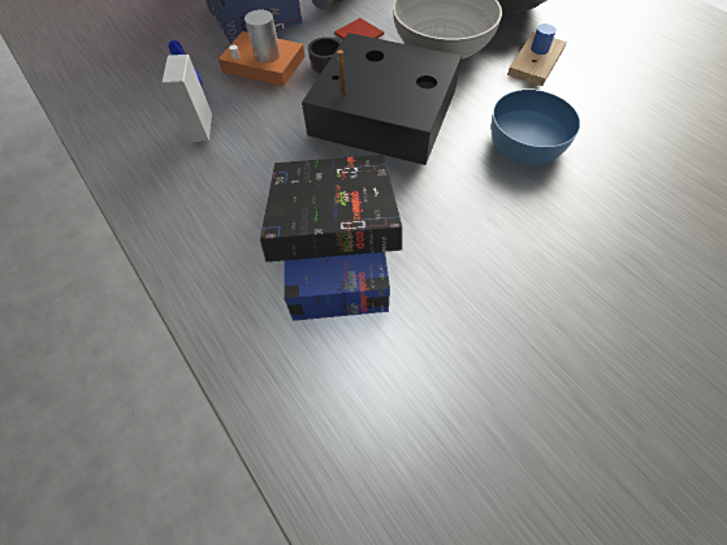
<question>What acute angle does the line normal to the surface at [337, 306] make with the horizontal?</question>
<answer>0 deg</answer>
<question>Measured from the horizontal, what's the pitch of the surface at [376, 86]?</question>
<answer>0 deg</answer>
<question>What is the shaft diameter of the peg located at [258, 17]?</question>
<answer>3.1 centimetres</answer>
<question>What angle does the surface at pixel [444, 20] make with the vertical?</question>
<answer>50 deg</answer>
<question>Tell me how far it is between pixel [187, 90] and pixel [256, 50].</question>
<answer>12.7 centimetres</answer>
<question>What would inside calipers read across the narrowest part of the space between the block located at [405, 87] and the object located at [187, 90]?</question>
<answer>10.8 centimetres</answer>
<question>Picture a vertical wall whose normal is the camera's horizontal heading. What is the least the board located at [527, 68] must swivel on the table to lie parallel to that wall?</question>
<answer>59 deg</answer>
